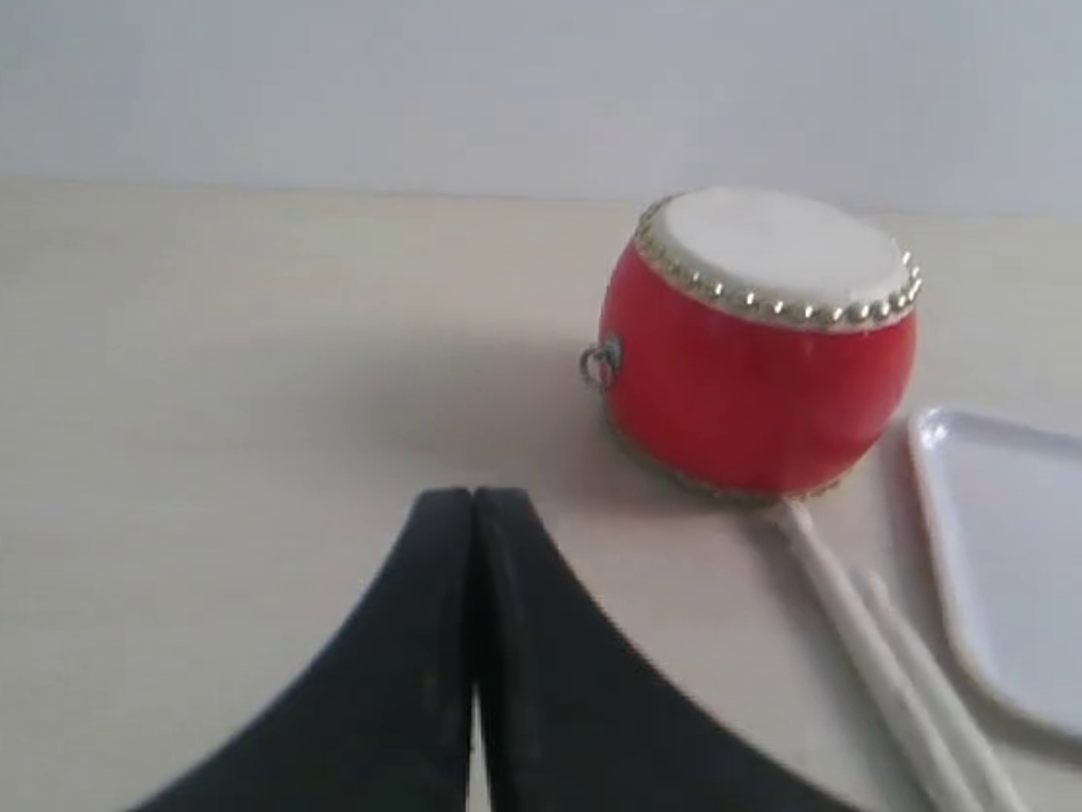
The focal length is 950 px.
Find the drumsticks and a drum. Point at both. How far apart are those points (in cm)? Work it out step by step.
Drumsticks: pixel (880, 660), depth ≈ 35.9 cm
Drum: pixel (756, 345), depth ≈ 38.3 cm
Offset in the image plane ≈ 12.3 cm
Depth offset = 38.3 - 35.9 = 2.4 cm
Straight-line distance = √(offset in the image plane² + depth offset²) = √(12.3² + 2.4²) = 12.5 cm
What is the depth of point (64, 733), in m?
0.305
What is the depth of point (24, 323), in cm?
50.5
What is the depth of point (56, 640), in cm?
33.5
